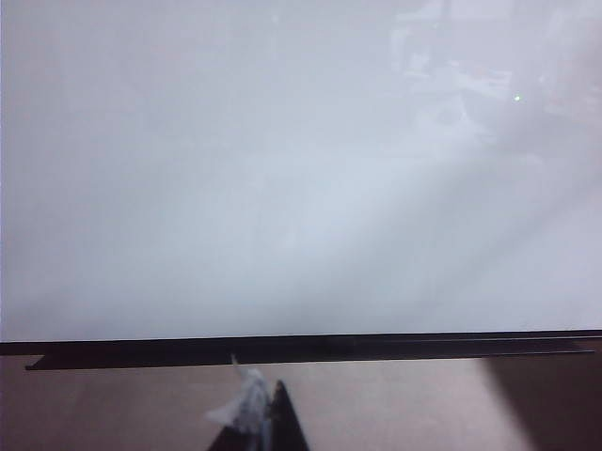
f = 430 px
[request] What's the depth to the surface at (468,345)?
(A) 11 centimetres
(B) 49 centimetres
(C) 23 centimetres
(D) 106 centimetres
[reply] (B)
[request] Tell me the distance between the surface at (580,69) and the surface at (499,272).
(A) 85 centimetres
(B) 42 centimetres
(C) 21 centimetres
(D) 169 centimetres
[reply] (C)
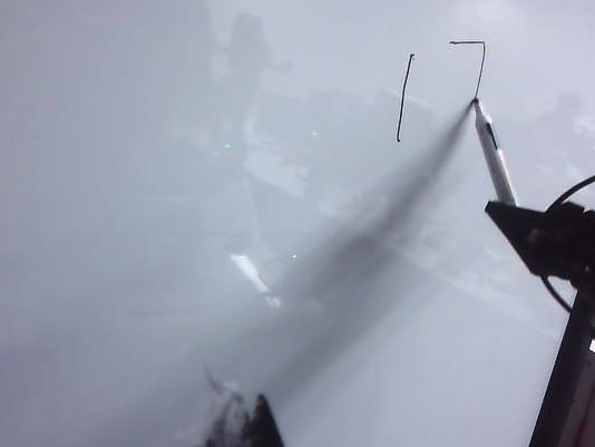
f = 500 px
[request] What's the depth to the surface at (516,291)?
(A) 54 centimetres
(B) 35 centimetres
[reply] (A)
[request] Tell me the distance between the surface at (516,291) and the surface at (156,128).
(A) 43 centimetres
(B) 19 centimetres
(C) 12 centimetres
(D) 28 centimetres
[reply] (A)
